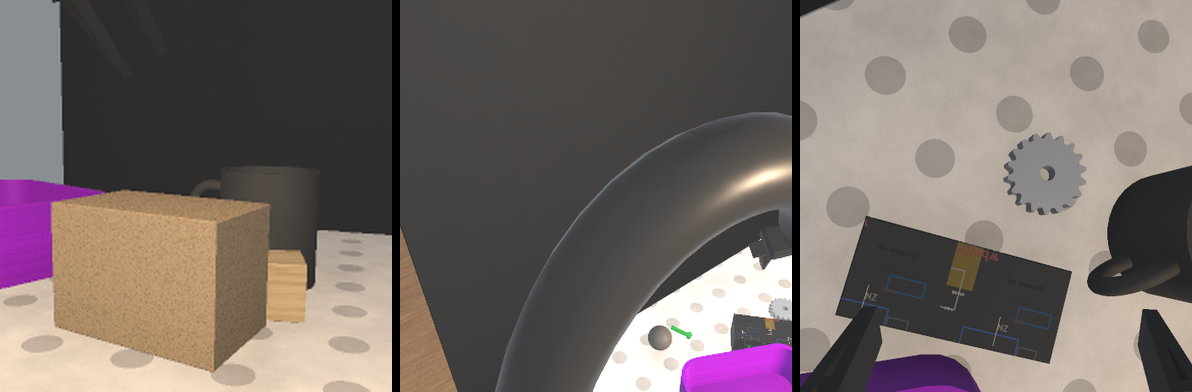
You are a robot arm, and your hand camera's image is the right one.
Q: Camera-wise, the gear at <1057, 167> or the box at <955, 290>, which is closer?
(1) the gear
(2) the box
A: (2)
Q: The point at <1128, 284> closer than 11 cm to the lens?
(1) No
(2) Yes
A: (1)
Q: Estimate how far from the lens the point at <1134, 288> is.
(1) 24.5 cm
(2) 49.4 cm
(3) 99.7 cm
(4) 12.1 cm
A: (1)
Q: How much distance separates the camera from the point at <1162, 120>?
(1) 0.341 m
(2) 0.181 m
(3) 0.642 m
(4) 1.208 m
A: (1)
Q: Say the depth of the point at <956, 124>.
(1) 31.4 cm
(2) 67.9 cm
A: (1)
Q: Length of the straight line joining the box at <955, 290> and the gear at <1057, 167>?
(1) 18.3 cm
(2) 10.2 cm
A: (2)
